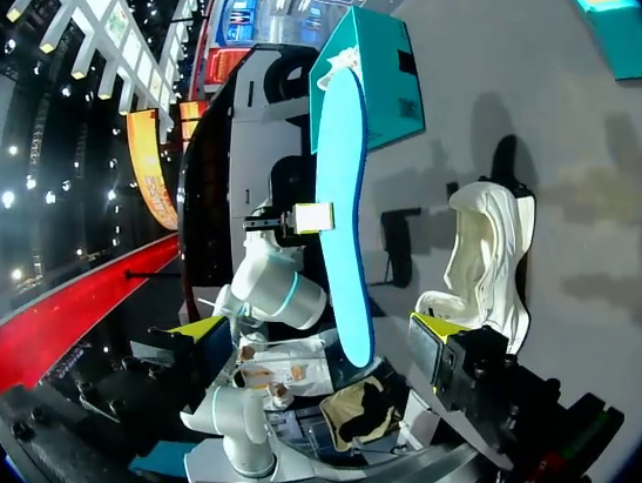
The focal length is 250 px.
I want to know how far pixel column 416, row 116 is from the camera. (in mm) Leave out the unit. 428
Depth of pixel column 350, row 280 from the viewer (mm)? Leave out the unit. 192
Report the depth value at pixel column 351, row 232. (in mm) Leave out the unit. 177
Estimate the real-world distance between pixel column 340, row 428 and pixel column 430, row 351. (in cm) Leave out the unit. 216.3
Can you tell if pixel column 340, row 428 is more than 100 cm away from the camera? yep
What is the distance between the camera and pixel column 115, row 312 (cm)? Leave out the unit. 439.4
